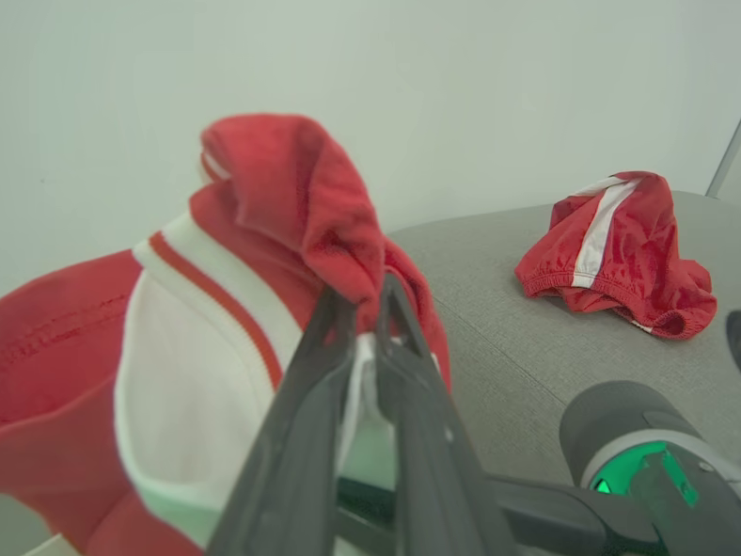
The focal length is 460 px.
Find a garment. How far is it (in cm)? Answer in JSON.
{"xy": [605, 262], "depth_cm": 49.8}
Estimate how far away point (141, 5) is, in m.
0.44
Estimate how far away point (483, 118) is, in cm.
78.2
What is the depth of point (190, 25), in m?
0.48
